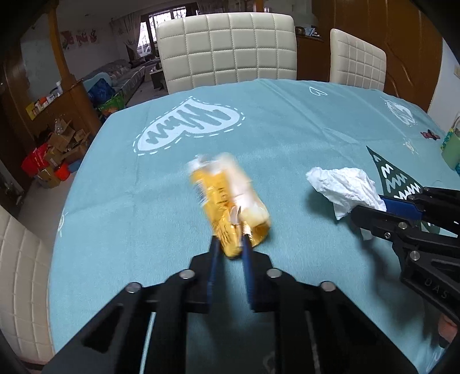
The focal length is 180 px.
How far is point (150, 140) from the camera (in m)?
0.22
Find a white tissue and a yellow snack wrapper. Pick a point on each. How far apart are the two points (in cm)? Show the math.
White tissue: at (347, 187), depth ≈ 10.6 cm
Yellow snack wrapper: at (229, 200), depth ≈ 12.9 cm
Offset across the image ≈ 8.5 cm
Depth offset = 12.9 - 10.6 = 2.3 cm
Straight-line distance = √(offset across the image² + depth offset²) = √(8.5² + 2.3²) = 8.8 cm
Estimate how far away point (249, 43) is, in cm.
34.9
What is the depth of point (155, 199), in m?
0.16
